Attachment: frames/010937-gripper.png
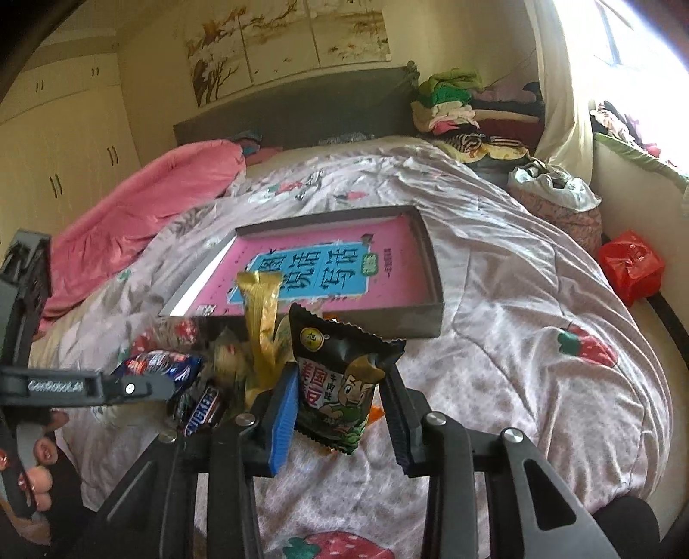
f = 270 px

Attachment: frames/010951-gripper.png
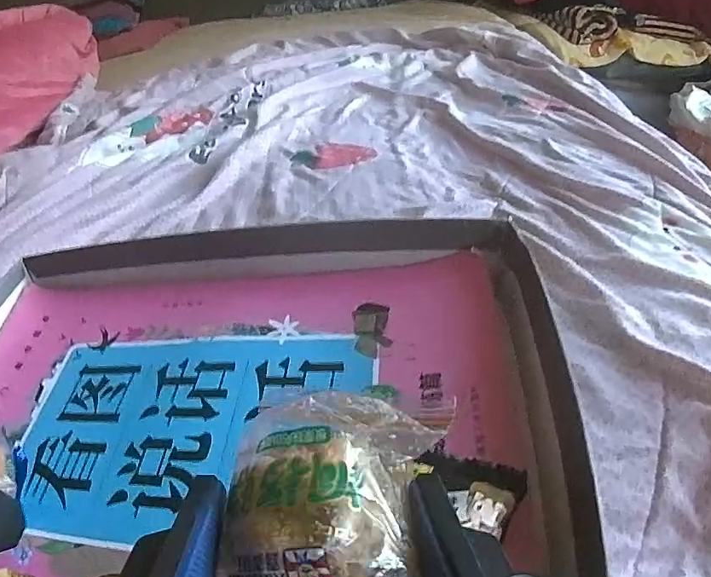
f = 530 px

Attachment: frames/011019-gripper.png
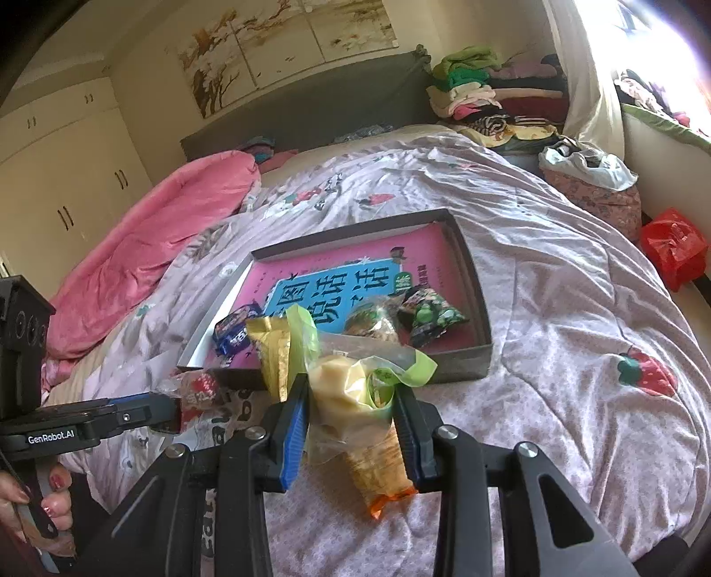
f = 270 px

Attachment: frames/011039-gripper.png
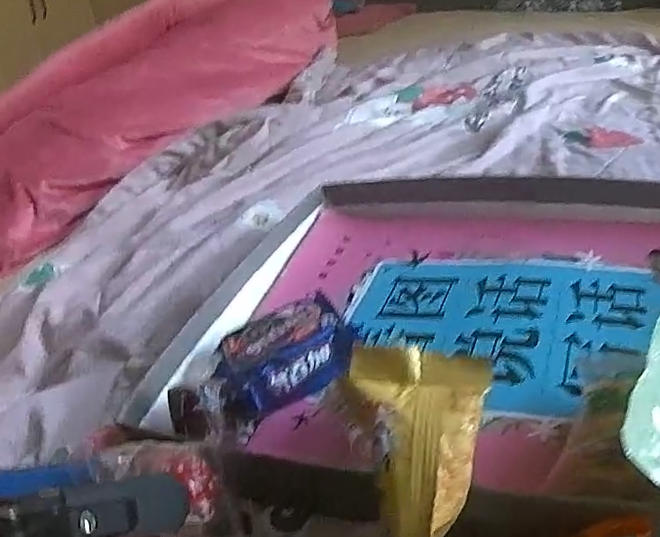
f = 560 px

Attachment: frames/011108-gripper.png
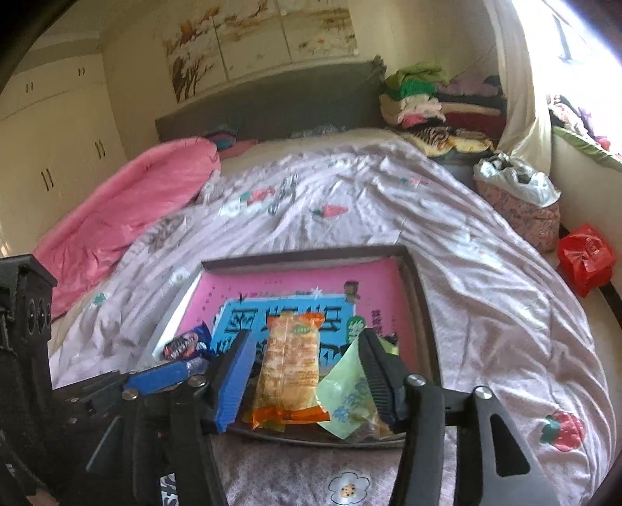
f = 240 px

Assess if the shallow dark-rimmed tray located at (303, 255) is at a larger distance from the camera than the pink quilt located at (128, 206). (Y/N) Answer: N
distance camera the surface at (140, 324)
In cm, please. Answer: The z-distance from the camera to the surface at (140, 324) is 28.7 centimeters.
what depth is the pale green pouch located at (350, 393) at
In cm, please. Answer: Measured from the camera, the pale green pouch located at (350, 393) is 15.0 centimeters away.
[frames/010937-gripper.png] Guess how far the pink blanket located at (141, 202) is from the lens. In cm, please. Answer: The range from the camera to the pink blanket located at (141, 202) is 61.4 centimeters.
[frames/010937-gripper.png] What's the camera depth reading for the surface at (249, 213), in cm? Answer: The surface at (249, 213) appears at a camera distance of 53.9 centimeters.
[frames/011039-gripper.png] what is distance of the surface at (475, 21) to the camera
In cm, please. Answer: Along the camera's viewing axis, the surface at (475, 21) is 147.8 centimeters out.
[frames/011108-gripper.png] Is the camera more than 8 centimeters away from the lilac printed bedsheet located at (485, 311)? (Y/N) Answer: Y
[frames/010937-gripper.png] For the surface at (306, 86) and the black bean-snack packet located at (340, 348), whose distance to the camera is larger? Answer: Depth comparison of the surface at (306, 86) and the black bean-snack packet located at (340, 348): the farther is the surface at (306, 86).
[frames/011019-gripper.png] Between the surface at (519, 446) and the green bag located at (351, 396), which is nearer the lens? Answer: From the camera's viewpoint, the closer of the green bag located at (351, 396) and the surface at (519, 446) is the surface at (519, 446).
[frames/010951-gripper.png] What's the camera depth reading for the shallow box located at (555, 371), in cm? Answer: The camera is separated from the shallow box located at (555, 371) by 18.6 centimeters.
